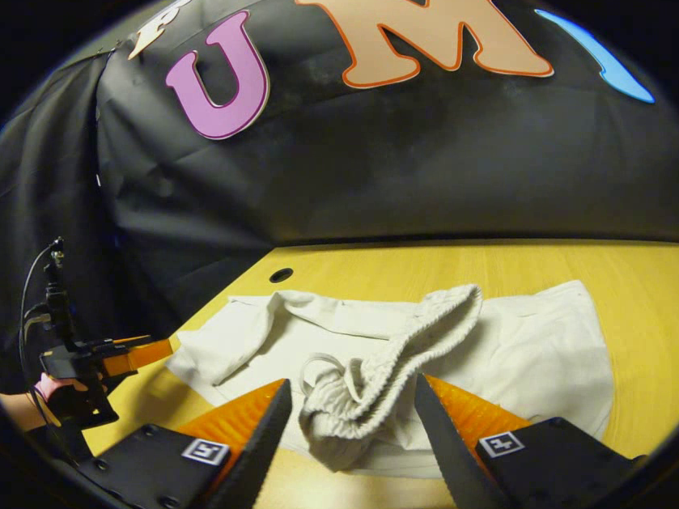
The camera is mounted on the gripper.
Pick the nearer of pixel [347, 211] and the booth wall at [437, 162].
the booth wall at [437, 162]

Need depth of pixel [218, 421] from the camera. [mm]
85 millimetres

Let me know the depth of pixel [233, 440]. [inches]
2.8 inches

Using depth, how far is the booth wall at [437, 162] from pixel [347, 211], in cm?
20.4 centimetres

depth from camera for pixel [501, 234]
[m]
0.412 metres

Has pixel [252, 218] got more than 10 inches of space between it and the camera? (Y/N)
Y

